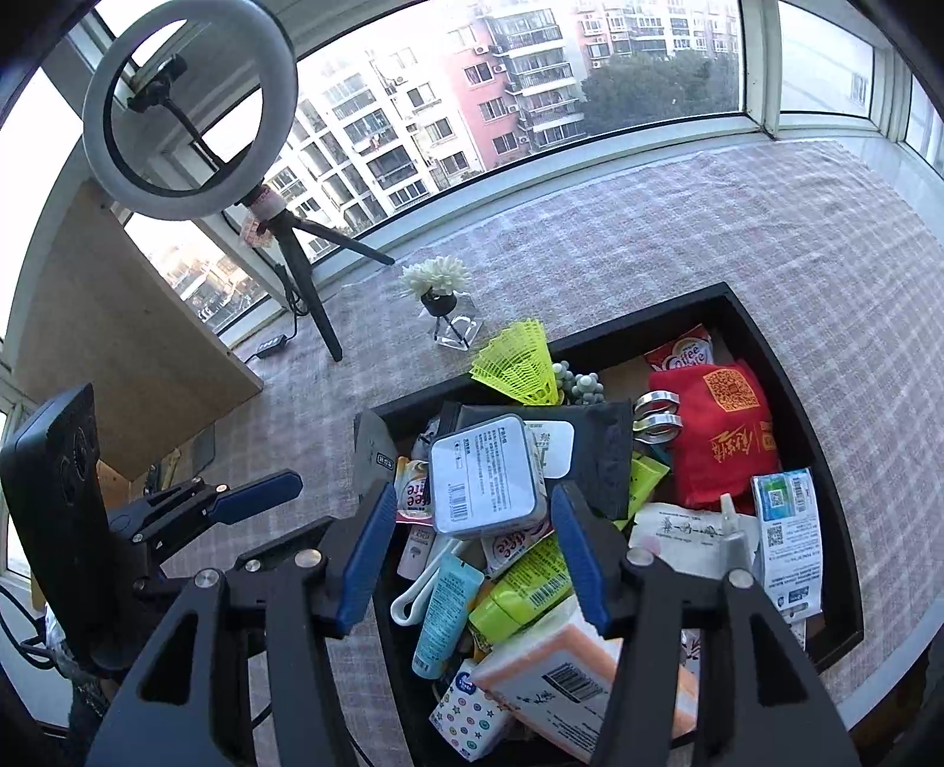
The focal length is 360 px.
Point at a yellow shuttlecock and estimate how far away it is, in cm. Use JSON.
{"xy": [513, 363], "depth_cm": 24.2}
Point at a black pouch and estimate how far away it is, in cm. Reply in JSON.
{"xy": [601, 456], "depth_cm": 20.4}
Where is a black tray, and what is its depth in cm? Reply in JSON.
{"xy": [614, 342], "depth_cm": 26.2}
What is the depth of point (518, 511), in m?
0.187
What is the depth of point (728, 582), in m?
0.059
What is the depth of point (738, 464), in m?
0.181
